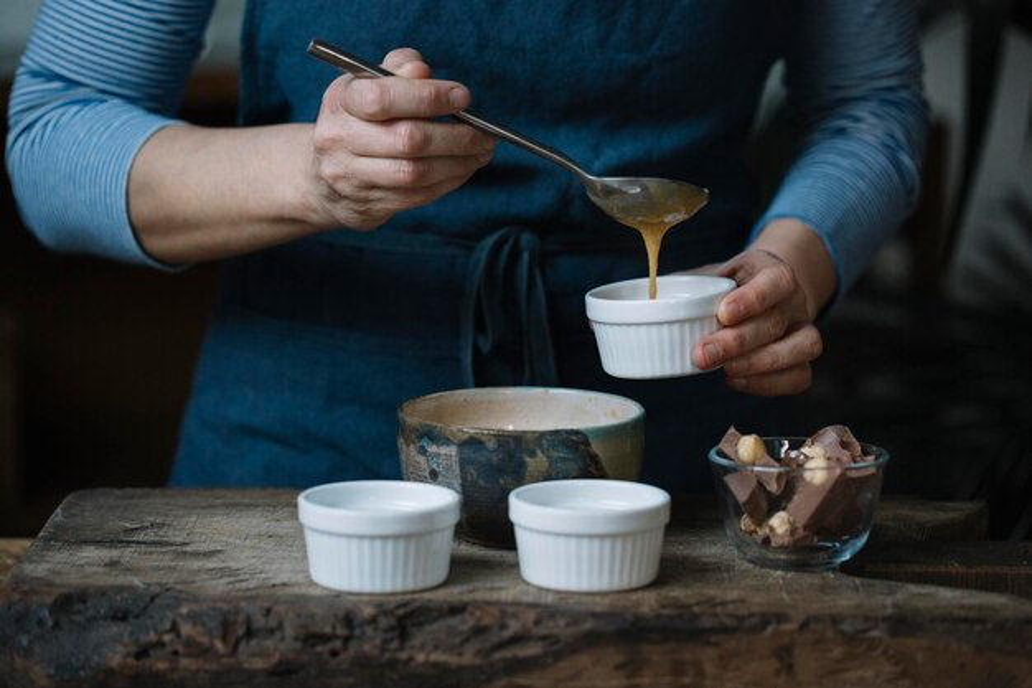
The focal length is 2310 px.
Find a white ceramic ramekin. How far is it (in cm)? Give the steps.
Position in the image: (378, 535)
Opposite edges: (305, 533), (452, 535)
Apparent size = √((452 - 305)² + (535 - 533)²) = 147 px
Physical size ≈ 7.7 cm
Distance = focal length · physical size / apparent size = 2310 · 7.7 / 147 = 121.0 cm
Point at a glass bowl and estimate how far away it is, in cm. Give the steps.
Position in the image: (798, 507)
Opposite edges: (721, 507), (876, 505)
Apparent size = √((876 - 721)² + (507 - 505)²) = 155 px
Physical size ≈ 8.5 cm
Distance = focal length · physical size / apparent size = 2310 · 8.5 / 155 = 126.7 cm
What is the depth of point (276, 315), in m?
1.608
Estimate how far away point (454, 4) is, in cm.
152.6
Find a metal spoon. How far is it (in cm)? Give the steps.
Position in the image: (599, 190)
Opposite edges: (309, 45), (688, 216)
Apparent size = √((688 - 309)² + (216 - 45)²) = 416 px
Physical size ≈ 25.6 cm
Distance = focal length · physical size / apparent size = 2310 · 25.6 / 416 = 142.2 cm
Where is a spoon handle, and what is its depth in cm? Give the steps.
Position in the image: (464, 117)
Opposite edges: (309, 45), (589, 177)
Apparent size = √((589 - 309)² + (177 - 45)²) = 310 px
Physical size ≈ 17.8 cm
Distance = focal length · physical size / apparent size = 2310 · 17.8 / 310 = 132.6 cm
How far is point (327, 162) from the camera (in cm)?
137.3
